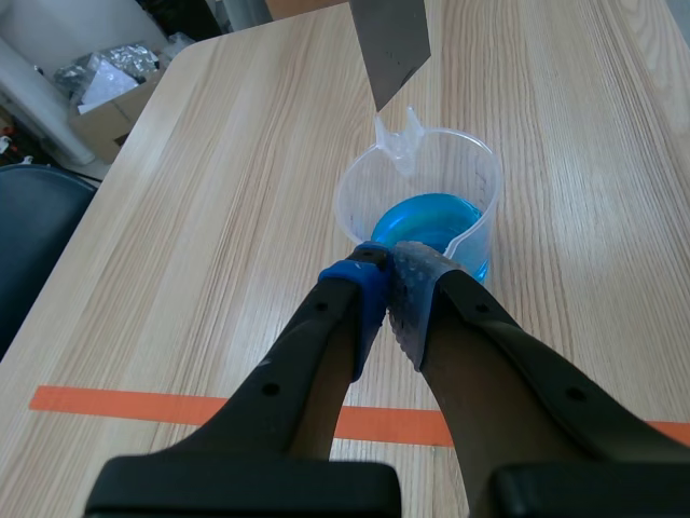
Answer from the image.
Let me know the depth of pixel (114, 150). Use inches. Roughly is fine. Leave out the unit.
74
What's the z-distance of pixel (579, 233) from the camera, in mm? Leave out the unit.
285
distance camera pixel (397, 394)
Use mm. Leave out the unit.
263
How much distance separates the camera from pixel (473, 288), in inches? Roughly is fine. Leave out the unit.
4
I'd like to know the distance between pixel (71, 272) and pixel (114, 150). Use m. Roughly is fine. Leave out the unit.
1.73
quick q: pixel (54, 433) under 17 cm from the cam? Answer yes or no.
No.
